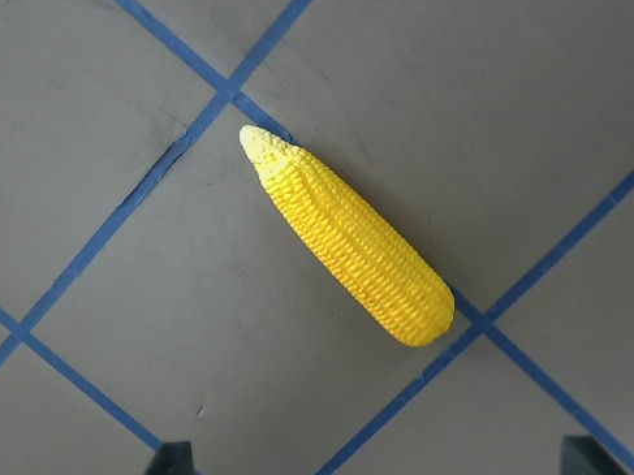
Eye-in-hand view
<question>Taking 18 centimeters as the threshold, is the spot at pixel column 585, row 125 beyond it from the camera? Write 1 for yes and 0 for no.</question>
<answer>1</answer>
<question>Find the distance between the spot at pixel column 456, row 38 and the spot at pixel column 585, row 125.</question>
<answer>Approx. 10.3 centimeters</answer>
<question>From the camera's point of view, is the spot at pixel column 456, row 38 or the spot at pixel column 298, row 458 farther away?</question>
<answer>The spot at pixel column 298, row 458</answer>
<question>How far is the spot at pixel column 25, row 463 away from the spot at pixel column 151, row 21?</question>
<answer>Approx. 34.8 centimeters</answer>
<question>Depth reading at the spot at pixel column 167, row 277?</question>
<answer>Approx. 43.3 centimeters</answer>
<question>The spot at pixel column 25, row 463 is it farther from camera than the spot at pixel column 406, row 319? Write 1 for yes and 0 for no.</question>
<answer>1</answer>
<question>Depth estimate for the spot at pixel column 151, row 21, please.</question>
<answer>Approx. 39.5 centimeters</answer>
